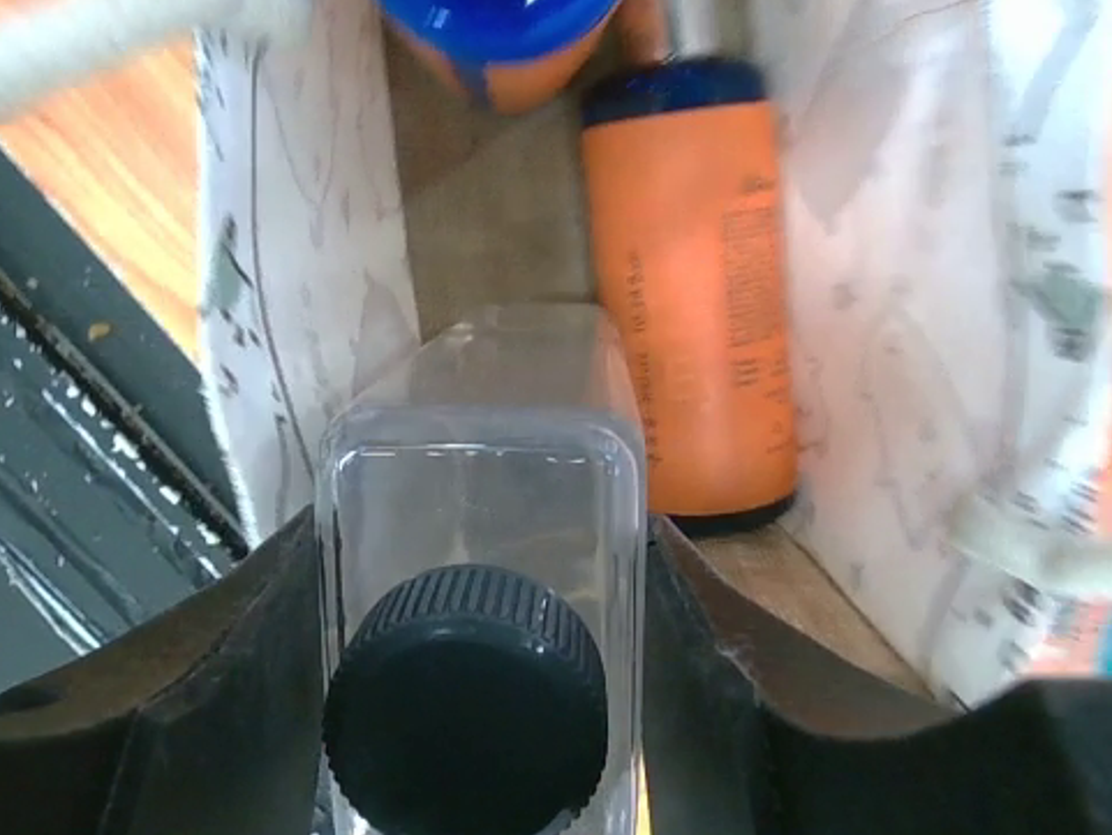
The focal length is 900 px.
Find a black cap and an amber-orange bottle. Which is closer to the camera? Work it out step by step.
Black cap: pixel (465, 708), depth: about 10.7 cm
Amber-orange bottle: pixel (680, 149), depth: about 24.3 cm
Depths: 10.7 < 24.3
Closer: black cap
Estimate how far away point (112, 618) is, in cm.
33.2
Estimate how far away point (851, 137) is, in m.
0.230
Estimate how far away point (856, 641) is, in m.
0.223
